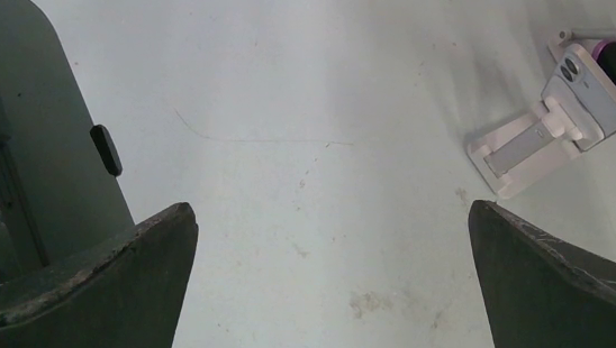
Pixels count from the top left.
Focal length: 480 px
Tell me if pixel 395,207 is nearer to the camera than 70 cm. (yes/no) yes
Need depth of pixel 172,263 from the camera. Round it. Reply in plain English. 13 cm, roughly.
How far away does pixel 492,162 sit from the point where this was shot? Round it. Reply in plain English. Around 45 cm.
Which one's nearer, pixel 564,10 or pixel 99,333? Reply in plain English. Pixel 99,333, by the look of it.
whats closer to the camera pixel 106,144 or pixel 447,117
Reply in plain English. Going with pixel 106,144.
